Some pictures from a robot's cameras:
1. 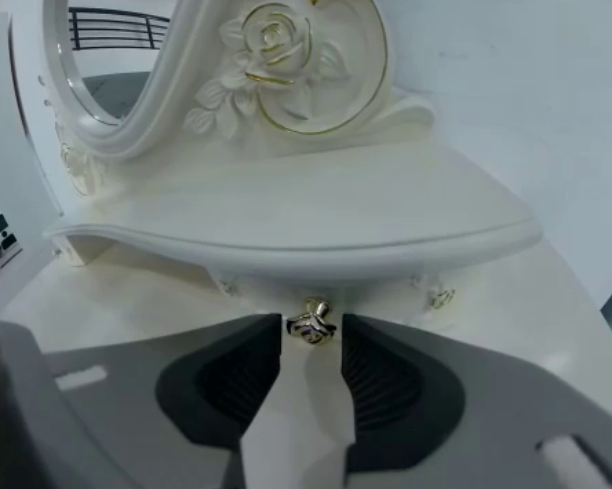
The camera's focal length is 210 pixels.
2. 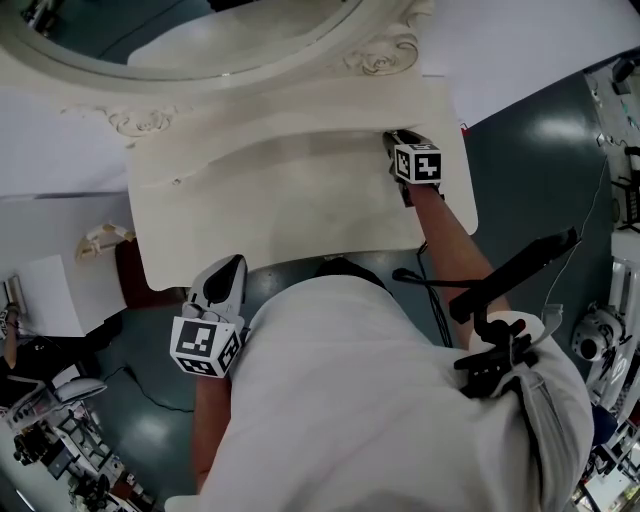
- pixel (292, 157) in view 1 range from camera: 17.7 cm
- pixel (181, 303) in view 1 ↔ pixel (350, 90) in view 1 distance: 24.8 cm
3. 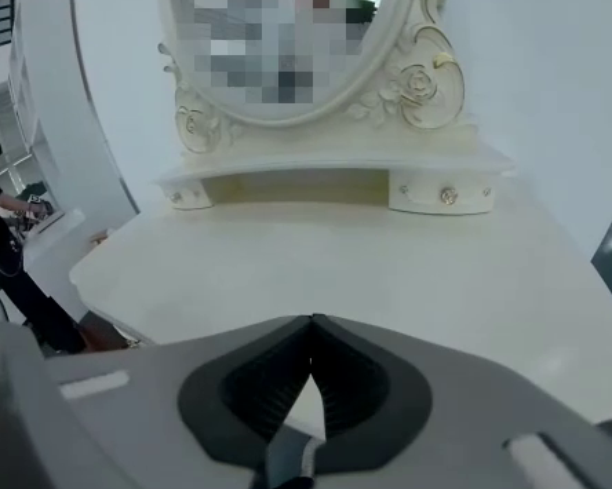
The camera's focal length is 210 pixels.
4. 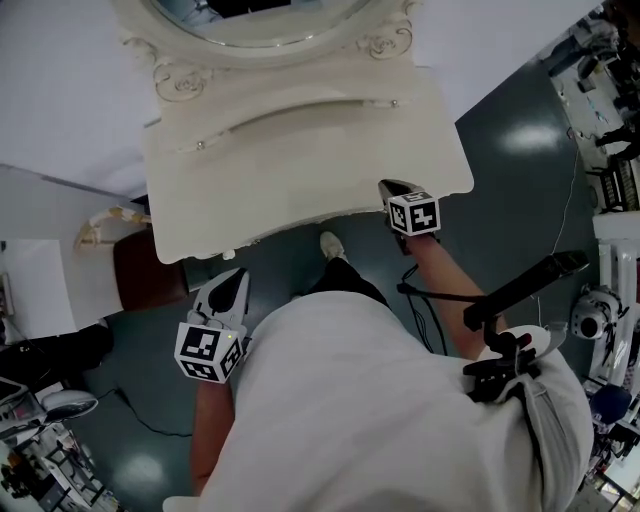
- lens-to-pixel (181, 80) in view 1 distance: 15.2 cm
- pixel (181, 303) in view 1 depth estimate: 19.4 cm
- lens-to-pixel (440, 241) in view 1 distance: 6.7 cm
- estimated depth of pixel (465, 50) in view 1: 9.6 cm
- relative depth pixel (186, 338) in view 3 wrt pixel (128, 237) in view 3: -22.3 cm
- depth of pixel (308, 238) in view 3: 31.1 cm
